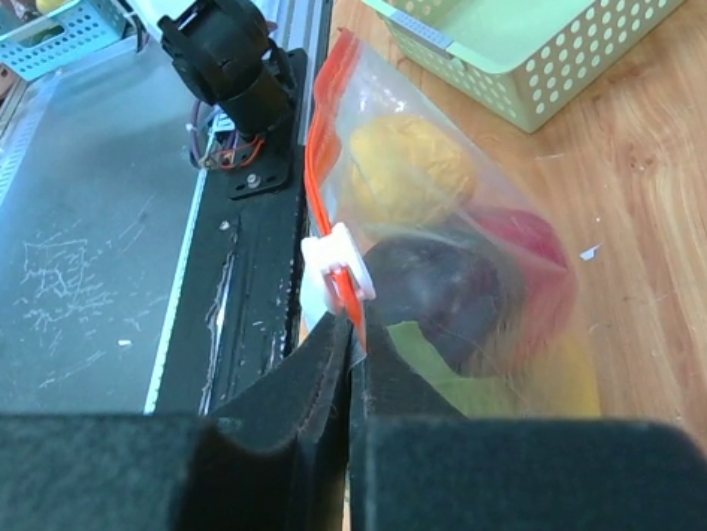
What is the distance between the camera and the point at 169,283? 22.0 inches.
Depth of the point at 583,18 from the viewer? 15.9 inches.
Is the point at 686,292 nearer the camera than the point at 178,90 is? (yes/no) Yes.
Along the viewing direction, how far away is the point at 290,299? 19.4 inches.
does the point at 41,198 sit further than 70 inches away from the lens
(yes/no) No.
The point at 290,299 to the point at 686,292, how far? 11.6 inches.
